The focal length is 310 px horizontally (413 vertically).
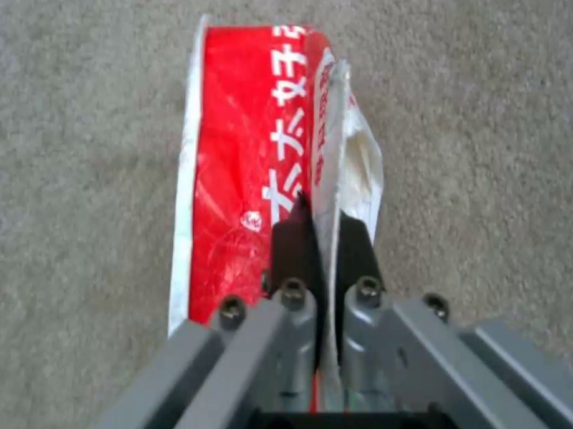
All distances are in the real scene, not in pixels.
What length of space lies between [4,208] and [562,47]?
12.30 inches

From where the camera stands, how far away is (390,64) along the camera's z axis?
17.3 cm

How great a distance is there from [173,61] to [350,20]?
103 millimetres

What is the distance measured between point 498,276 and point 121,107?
0.20 m

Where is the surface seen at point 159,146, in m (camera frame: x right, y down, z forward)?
(-0.066, -0.026, 0.156)

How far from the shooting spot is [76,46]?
0.17 m

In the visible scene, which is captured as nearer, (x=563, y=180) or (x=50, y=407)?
(x=50, y=407)

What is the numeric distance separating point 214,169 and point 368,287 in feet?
0.28

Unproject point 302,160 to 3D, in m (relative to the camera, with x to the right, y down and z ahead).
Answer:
(0.008, -0.019, 0.147)

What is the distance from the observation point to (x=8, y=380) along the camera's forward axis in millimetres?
132

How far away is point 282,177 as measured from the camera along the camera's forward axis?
0.14 meters

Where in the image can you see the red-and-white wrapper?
(252, 159)

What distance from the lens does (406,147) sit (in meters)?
0.16

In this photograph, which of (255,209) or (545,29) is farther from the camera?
(545,29)

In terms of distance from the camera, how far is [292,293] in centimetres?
9.2

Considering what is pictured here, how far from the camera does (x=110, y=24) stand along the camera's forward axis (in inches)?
6.64

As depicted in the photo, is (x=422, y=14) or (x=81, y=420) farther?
(x=422, y=14)

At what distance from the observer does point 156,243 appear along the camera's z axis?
5.78 inches
